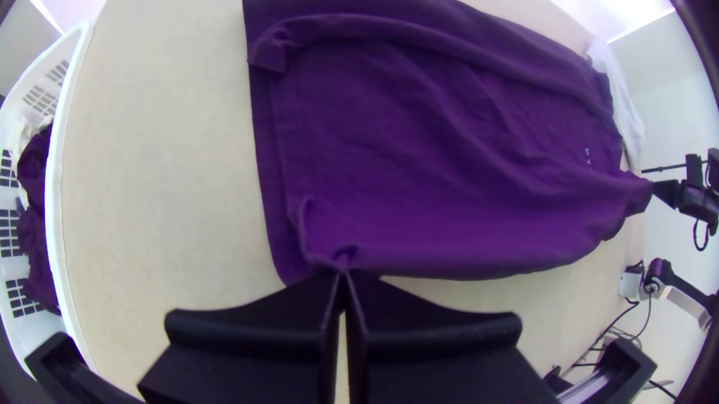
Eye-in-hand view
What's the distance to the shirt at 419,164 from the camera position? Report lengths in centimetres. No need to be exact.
Maybe 20 centimetres.

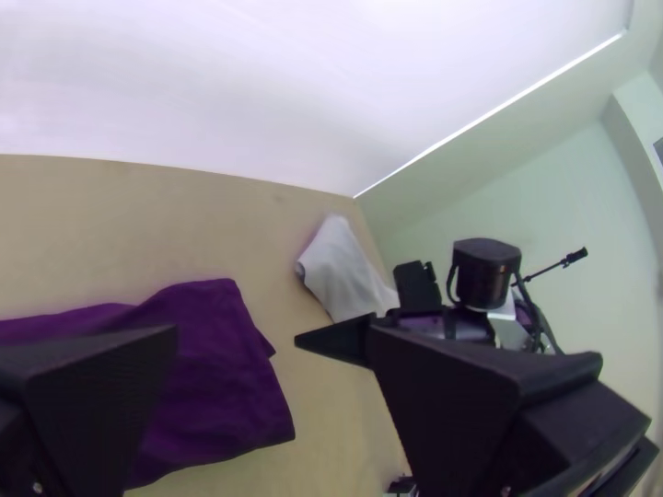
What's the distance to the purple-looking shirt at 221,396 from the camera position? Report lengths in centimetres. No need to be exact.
Maybe 28 centimetres.

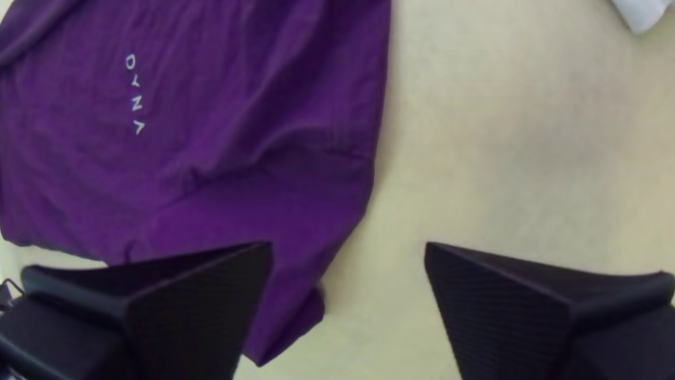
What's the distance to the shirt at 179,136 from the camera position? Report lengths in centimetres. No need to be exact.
Maybe 20 centimetres.

